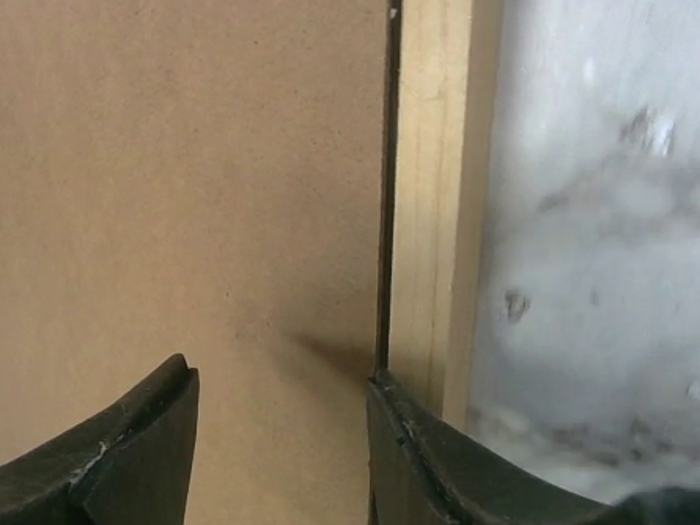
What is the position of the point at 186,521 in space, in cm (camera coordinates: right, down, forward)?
(-6.1, 9.7, 22.0)

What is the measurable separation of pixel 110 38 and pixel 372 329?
118mm

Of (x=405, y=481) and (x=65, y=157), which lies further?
(x=65, y=157)

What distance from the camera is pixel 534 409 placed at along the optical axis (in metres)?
0.146

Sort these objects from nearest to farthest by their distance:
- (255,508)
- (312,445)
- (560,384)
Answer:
(560,384) → (312,445) → (255,508)

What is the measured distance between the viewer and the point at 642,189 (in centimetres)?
12.5

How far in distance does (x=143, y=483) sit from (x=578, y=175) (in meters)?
0.103

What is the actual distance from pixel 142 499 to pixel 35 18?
0.571 feet

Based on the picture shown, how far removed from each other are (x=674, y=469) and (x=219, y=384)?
0.125m

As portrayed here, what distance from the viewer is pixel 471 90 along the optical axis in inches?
5.00

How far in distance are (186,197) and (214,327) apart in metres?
0.040

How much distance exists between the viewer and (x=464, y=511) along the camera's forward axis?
6.7cm

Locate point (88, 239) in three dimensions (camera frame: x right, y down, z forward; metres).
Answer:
(-0.092, -0.008, 0.211)

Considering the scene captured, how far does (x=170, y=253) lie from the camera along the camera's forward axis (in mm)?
189

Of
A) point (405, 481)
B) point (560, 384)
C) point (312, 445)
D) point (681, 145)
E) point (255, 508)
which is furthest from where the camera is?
point (255, 508)

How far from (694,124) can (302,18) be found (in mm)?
85

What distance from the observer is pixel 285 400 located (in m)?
0.177

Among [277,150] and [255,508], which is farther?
[255,508]

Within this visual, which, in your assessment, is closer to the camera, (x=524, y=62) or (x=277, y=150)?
(x=524, y=62)

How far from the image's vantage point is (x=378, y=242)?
5.82 inches

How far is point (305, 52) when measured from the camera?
14.8 centimetres

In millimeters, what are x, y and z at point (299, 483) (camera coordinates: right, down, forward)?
(-15, 67, 182)

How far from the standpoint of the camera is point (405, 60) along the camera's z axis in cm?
13.2
